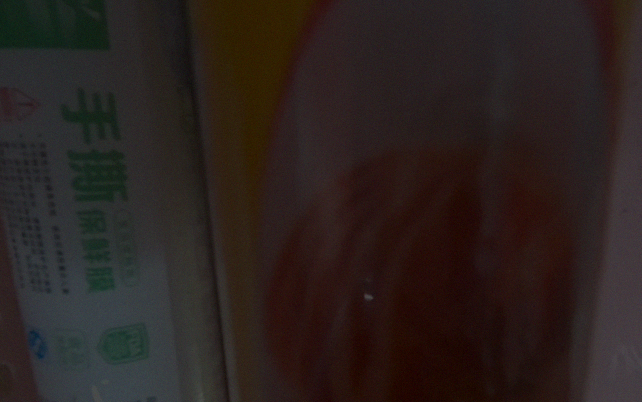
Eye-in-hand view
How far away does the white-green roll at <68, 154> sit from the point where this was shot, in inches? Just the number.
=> 5.1
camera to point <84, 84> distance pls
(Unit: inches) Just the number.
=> 5.0
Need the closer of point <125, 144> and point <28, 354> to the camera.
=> point <125, 144>
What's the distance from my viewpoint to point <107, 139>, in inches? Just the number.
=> 5.1
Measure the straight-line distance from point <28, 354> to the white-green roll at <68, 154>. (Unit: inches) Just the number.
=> 2.3
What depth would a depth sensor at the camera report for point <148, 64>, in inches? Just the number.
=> 5.2
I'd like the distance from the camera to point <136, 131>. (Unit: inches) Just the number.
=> 5.2
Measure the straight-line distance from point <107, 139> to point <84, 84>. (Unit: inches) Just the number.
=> 0.5
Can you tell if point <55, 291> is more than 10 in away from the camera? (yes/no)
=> No.
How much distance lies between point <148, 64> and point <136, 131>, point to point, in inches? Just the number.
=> 0.6
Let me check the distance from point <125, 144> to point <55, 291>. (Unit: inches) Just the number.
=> 1.5
